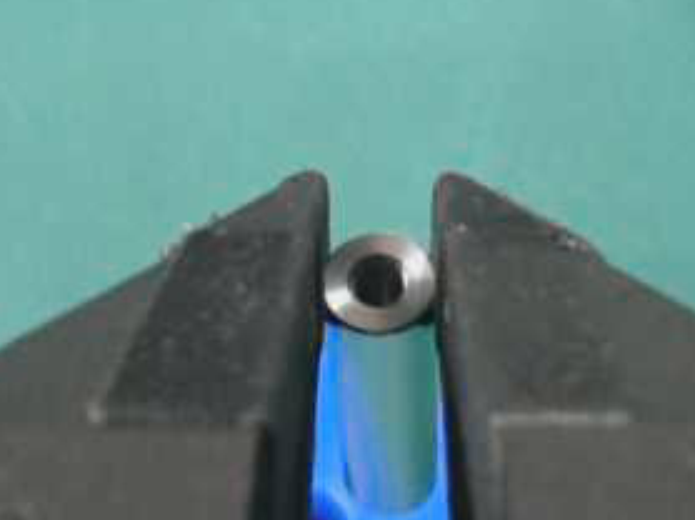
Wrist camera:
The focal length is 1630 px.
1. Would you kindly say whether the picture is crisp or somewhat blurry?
It's somewhat blurry.
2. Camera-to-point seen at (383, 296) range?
Looks like 14.2 cm.
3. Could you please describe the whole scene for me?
Two dark gripper jaws reach in from the lower part of the view, with a small silver ring-shaped piece with a dark center between them. Below that piece, a bright blue area shows in the gap between the jaws. The background is a plain teal-green surface.
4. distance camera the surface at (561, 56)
Maybe 33.7 cm.
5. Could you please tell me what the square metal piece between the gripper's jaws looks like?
It's actually round, silver and ring-shaped.
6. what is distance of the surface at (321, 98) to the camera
Roughly 33.0 cm from the viewpoint.
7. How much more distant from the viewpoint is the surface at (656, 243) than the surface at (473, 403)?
Depth difference is 20.3 cm.
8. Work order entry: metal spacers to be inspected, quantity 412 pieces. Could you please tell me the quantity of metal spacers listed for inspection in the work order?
The work order lists 412 pieces.
